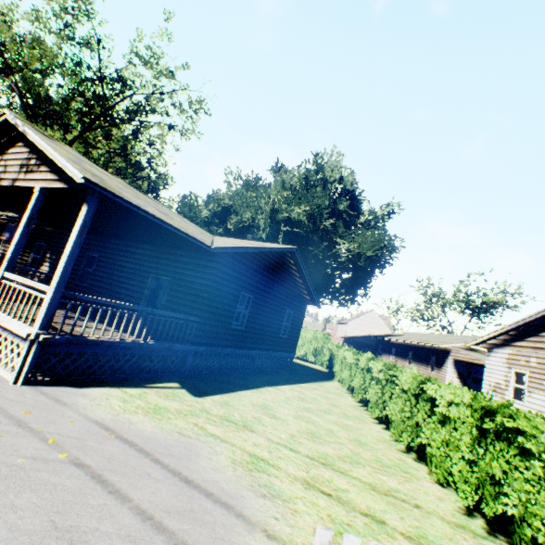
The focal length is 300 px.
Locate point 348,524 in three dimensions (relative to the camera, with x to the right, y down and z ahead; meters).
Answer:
(1.16, 3.81, 4.55)

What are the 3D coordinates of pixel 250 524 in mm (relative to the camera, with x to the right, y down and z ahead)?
(-284, 3328, 3997)

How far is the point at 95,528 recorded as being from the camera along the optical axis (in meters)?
3.30

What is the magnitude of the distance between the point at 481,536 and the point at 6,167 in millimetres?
15160

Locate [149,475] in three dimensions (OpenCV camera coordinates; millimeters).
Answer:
(-1802, 2990, 4458)

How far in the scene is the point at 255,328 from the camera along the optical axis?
14472mm

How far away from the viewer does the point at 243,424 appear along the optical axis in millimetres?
7548

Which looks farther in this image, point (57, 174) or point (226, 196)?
point (226, 196)

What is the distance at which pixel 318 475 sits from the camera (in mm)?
5842

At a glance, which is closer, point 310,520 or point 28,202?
point 310,520

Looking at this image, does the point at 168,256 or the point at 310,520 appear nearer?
the point at 310,520

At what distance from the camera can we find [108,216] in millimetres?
9587

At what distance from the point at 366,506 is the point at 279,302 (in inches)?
451

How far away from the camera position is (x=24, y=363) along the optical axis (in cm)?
642

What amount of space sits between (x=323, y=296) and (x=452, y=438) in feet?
112

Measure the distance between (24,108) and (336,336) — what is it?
6971cm

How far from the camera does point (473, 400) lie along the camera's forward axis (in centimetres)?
625

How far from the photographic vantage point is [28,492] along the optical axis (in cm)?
356

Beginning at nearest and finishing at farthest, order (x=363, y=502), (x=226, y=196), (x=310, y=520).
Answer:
(x=310, y=520), (x=363, y=502), (x=226, y=196)

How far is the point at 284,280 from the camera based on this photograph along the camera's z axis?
16392 millimetres

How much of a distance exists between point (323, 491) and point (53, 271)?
16799 mm

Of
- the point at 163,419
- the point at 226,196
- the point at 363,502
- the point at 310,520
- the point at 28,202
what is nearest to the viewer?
the point at 310,520

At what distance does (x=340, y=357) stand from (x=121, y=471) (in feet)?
55.3
